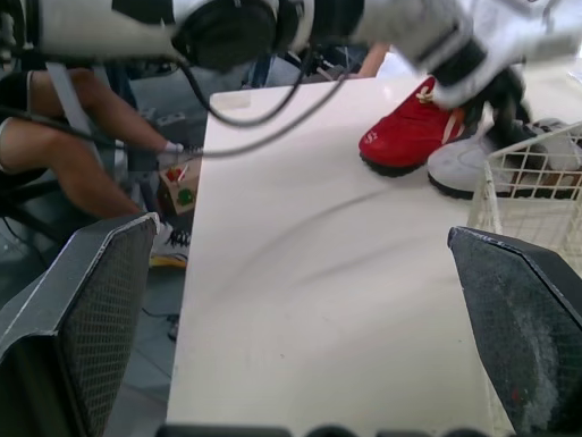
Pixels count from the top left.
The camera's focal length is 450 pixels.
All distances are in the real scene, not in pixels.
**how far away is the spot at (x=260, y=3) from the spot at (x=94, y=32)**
102 mm

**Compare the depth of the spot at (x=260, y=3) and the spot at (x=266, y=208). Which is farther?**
the spot at (x=266, y=208)

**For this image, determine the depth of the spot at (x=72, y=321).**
61 mm

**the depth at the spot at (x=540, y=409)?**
69 mm

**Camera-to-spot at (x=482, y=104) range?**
407 mm

